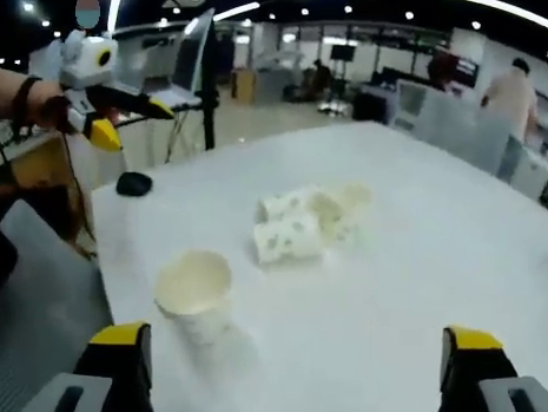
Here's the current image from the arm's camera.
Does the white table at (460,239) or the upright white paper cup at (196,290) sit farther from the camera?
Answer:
the white table
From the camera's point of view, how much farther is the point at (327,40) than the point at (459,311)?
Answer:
about 458.6 centimeters
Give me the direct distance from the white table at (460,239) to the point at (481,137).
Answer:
about 72.8 centimeters
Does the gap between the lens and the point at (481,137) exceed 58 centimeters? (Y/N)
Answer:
Y
